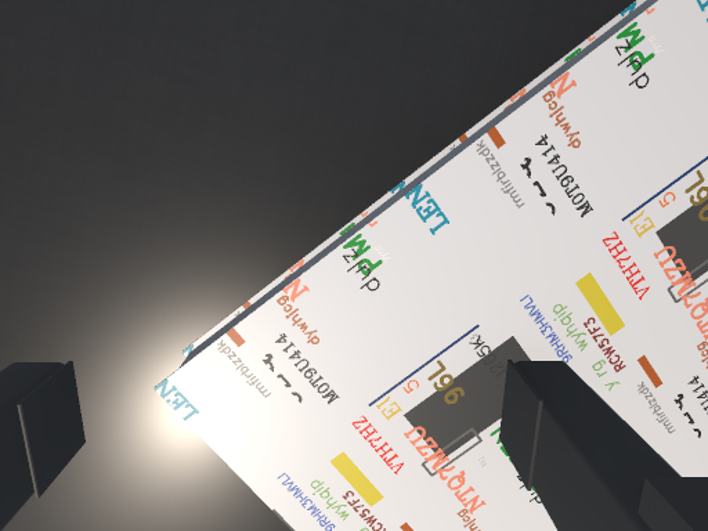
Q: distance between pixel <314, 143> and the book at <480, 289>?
About 5.6 centimetres.
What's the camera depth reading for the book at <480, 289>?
About 10.8 centimetres.
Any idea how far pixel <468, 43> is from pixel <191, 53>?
About 7.0 centimetres.
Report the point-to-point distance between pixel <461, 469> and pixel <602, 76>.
About 9.8 centimetres.
